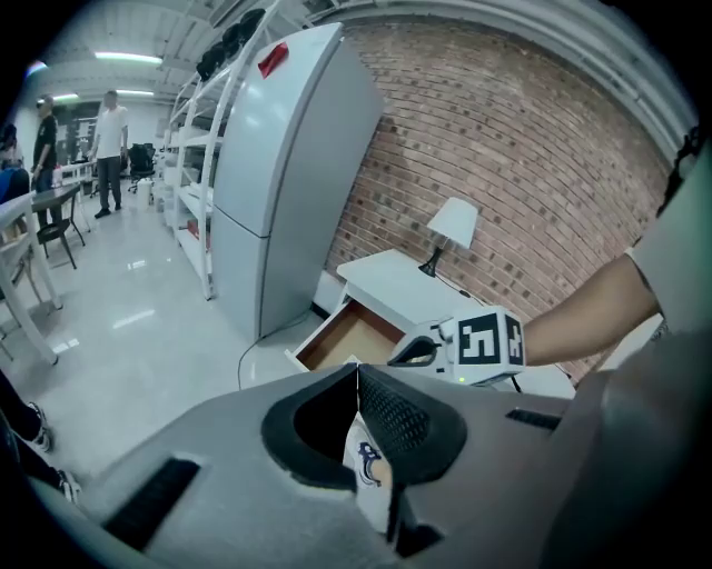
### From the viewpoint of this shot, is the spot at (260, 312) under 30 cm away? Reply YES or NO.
NO

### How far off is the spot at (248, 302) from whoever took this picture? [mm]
749 mm

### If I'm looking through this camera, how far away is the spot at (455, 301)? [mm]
611 mm

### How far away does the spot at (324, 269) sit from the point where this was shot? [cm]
124.8 cm

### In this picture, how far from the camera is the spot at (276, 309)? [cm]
92.6 cm

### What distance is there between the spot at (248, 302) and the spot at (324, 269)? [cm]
61.3 cm

